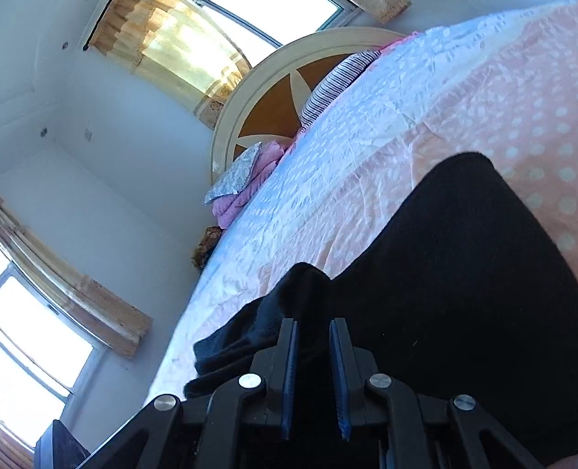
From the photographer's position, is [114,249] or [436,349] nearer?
[436,349]

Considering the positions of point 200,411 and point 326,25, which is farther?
point 326,25

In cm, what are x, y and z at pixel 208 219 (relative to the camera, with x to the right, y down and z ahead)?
(-66.2, -12.7, 225.3)

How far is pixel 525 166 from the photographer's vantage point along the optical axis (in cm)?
10.9

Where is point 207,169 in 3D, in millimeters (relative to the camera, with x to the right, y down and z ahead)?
(-632, -504, 2054)

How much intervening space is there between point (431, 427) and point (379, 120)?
0.48 meters

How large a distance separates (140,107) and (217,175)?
87.8 cm

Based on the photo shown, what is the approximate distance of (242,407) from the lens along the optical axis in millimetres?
64

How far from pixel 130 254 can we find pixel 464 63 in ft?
7.49

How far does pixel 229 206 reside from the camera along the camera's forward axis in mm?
1590

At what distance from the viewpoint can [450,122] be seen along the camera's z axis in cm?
22.0

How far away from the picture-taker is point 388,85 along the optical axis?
1.972 ft

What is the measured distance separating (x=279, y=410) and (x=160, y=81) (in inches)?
86.28

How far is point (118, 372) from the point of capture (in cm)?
139.0

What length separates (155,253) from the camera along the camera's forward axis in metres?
2.13

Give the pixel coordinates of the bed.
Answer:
(535, 90)

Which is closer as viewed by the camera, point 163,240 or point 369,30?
point 369,30

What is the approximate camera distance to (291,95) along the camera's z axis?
1.64 meters
